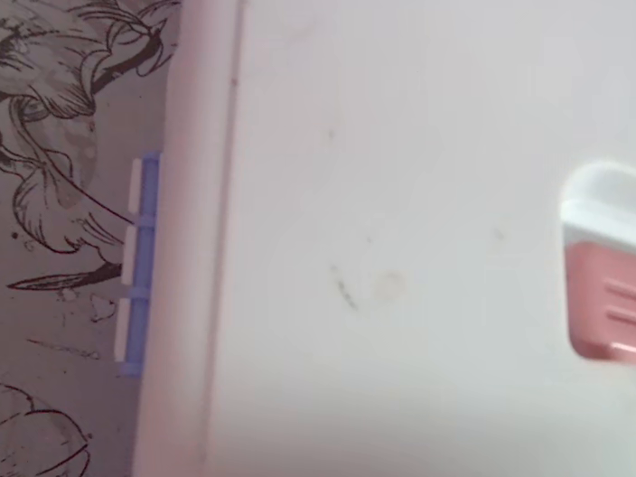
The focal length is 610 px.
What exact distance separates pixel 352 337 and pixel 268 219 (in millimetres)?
18

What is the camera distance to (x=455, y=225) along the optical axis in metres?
0.08

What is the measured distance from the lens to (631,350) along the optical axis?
8.3cm

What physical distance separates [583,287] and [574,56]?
3.5cm

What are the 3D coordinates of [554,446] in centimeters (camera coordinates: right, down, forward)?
(3.2, 2.7, 7.7)

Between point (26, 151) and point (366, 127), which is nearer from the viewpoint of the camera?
point (366, 127)

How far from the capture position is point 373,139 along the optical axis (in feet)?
0.28

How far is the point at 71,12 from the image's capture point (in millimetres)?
212

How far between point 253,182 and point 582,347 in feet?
0.17

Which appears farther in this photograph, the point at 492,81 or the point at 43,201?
the point at 43,201

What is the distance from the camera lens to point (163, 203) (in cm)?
8.3

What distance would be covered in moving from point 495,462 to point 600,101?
0.181ft

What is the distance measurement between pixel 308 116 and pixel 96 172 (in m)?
0.13

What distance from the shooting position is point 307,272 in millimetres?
80

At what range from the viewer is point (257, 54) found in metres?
0.09

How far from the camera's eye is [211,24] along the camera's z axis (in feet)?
0.29

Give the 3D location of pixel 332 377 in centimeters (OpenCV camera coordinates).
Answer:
(0.2, 1.7, 7.7)

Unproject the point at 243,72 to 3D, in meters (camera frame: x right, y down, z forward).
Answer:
(-0.009, -0.020, 0.086)

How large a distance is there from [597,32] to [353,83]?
0.139ft

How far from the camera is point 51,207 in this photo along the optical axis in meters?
0.19
